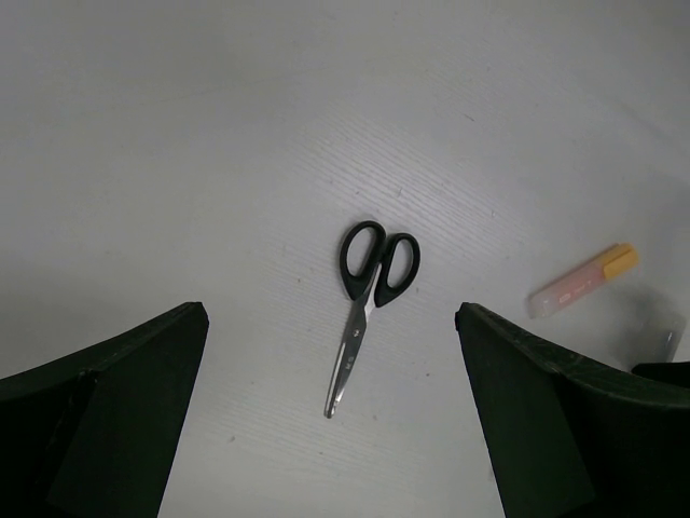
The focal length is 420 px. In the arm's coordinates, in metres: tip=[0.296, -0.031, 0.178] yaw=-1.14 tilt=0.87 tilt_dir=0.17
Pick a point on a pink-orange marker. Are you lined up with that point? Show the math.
Pink-orange marker: pixel (582, 278)
Where the gripper would land, going straight down: (275, 275)
Gap right in the picture ≈ 0.273 m
Gap up in the picture ≈ -0.012 m
Picture right, in the arm's axes = (cos(yaw), sin(yaw)) = (cos(-1.14), sin(-1.14)) = (0.418, -0.909)
Picture up, in the arm's axes = (-sin(yaw), cos(yaw)) = (0.909, 0.418)
Move = gap right × picture right + gap up × picture up = 0.273 × (0.418, -0.909) + (-0.012) × (0.909, 0.418) = (0.103, -0.253) m
Goal = tip + move = (0.296, -0.031) + (0.103, -0.253) = (0.399, -0.284) m
Distance to move = √(0.103² + (-0.253)²) = 0.273 m
Lined up (within 0.02 m)? 0.273 ≥ 0.02, so no
